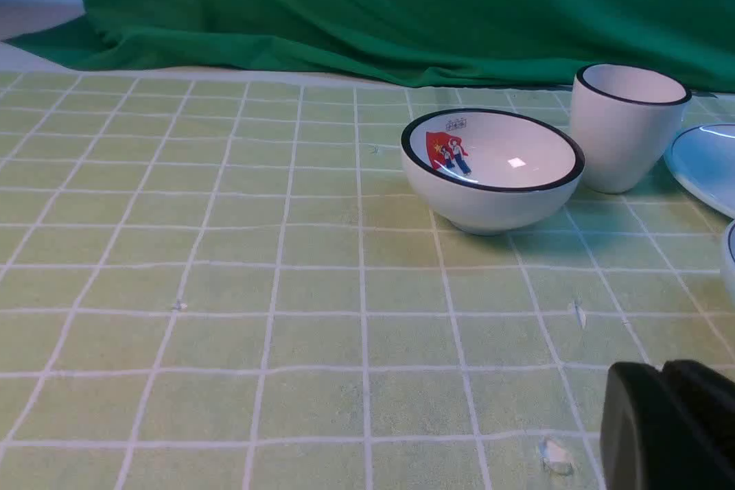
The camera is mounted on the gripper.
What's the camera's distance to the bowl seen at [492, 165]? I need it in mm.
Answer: about 427 millimeters
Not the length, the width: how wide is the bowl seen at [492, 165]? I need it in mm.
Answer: about 103 millimeters
